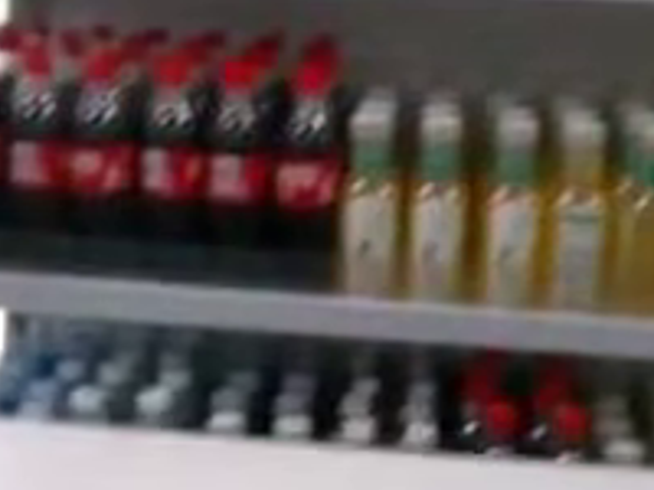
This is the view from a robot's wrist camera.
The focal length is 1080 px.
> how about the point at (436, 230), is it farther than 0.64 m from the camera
yes
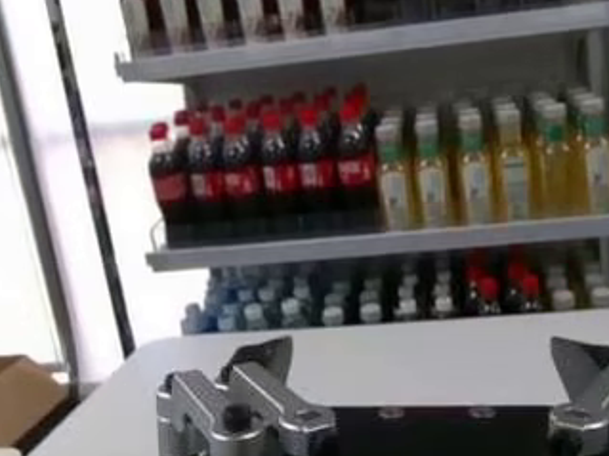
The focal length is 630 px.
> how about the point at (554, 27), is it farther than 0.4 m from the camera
yes
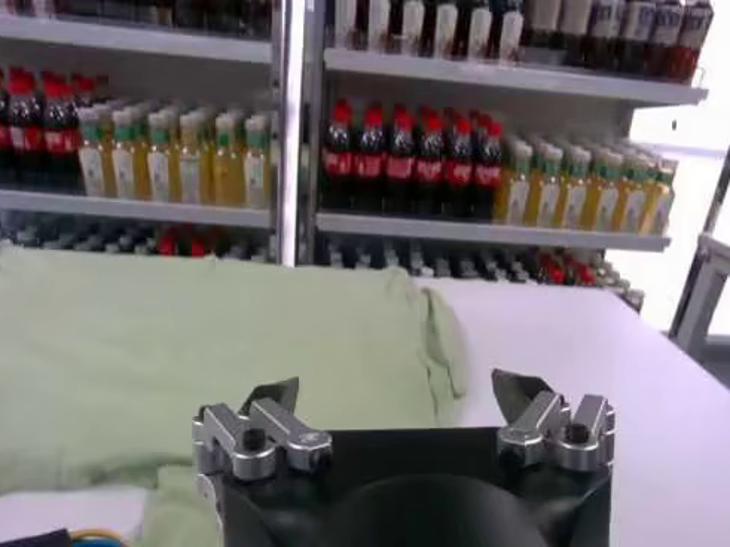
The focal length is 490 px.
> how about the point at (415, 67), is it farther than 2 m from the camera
no
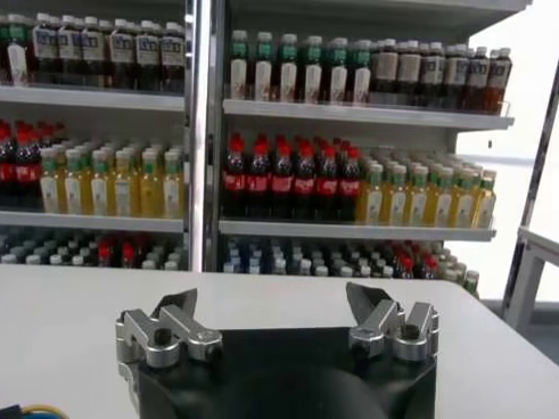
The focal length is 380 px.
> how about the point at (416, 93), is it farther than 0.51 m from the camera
yes
